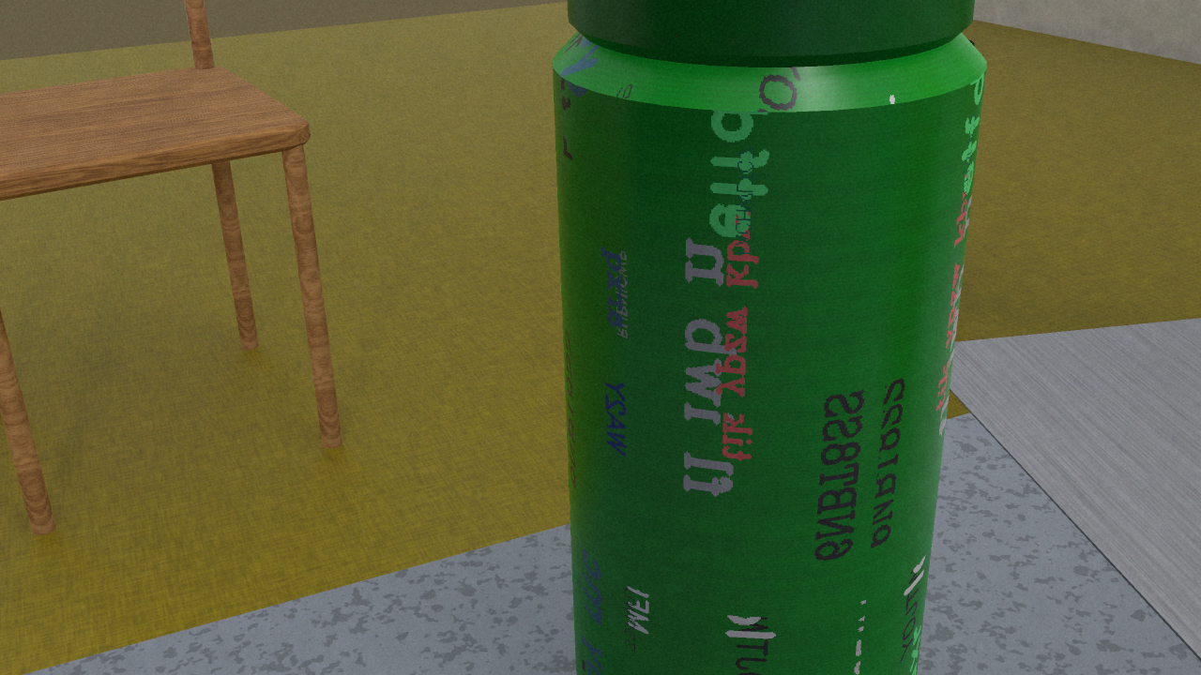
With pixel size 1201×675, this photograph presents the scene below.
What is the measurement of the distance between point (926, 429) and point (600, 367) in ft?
0.180

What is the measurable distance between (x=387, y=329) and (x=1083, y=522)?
71.14 inches

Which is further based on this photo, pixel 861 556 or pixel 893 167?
pixel 861 556

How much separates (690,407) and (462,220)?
2.367 m

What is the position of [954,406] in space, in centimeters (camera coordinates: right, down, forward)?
(51.4, 10.0, 175.8)

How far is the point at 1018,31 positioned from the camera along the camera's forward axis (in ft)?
13.496

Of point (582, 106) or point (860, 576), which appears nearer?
point (582, 106)

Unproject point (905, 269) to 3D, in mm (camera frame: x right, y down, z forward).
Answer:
(46, -10, 181)

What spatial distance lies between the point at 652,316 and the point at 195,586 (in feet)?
4.418

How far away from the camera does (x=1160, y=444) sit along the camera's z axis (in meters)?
0.333

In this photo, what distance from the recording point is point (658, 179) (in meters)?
0.175

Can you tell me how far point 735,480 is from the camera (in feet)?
0.626

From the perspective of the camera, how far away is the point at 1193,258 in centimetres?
224.8

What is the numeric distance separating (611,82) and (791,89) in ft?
0.088

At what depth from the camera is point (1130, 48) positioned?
381.3 centimetres

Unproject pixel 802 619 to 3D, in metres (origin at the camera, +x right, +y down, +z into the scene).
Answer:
(0.034, 0.047, 0.202)

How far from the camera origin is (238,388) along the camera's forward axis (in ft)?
6.096

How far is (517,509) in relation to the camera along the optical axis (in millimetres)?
1539

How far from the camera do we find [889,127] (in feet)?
0.554

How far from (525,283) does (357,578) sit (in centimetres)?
89.3
